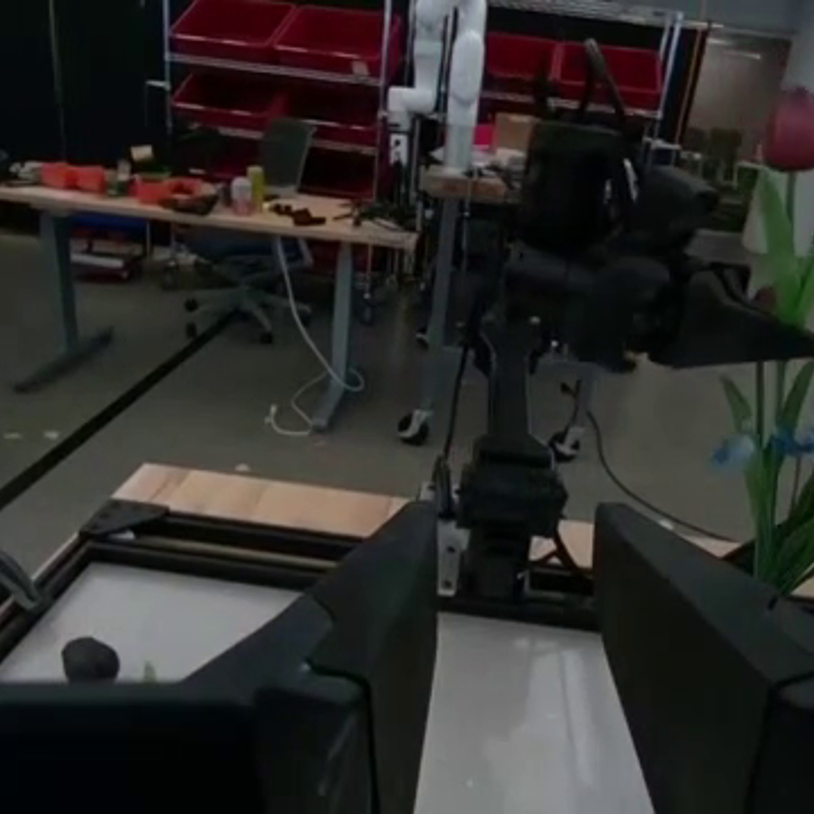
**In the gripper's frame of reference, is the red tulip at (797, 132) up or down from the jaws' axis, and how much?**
2.5 in up

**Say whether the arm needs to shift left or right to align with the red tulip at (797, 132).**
right

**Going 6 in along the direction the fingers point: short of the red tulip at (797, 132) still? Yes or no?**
yes

